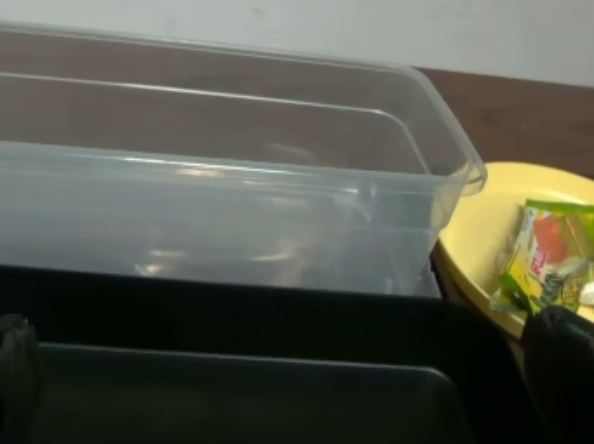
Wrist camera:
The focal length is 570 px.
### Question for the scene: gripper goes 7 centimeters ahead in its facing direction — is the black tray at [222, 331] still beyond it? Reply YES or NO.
YES

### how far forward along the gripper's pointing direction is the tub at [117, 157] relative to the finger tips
I'd say 13.7 centimeters.

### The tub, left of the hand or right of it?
I'd say left.

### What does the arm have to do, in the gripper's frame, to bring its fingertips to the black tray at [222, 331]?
You'd move 2.7 centimeters left, 13.1 centimeters down and 13.4 centimeters forward.

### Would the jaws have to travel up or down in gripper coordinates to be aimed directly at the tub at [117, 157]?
For pointing at the tub at [117, 157], the required vertical shift in the end effector's frame is down.

